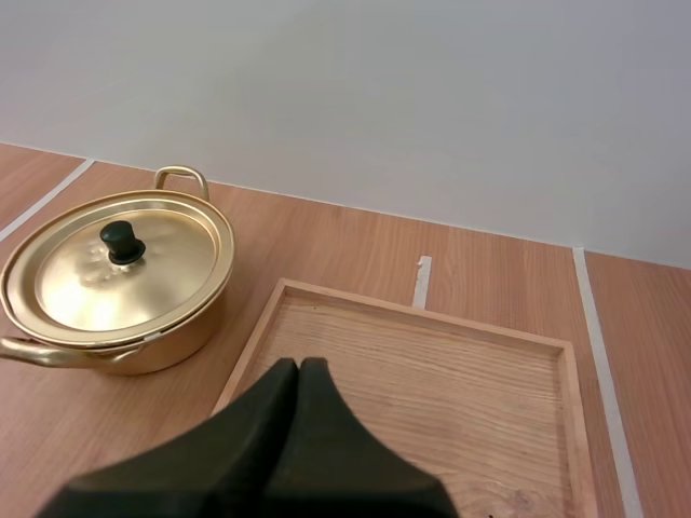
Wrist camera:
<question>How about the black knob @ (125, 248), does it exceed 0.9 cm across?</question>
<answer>Yep.</answer>
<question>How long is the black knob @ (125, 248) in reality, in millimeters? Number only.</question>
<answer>33</answer>
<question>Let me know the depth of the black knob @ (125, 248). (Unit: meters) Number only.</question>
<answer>0.315</answer>
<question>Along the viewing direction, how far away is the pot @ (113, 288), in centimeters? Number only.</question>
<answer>30.7</answer>
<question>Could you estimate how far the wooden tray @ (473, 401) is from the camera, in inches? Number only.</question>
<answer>12.8</answer>
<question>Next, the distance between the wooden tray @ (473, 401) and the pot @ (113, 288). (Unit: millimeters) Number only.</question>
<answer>286</answer>
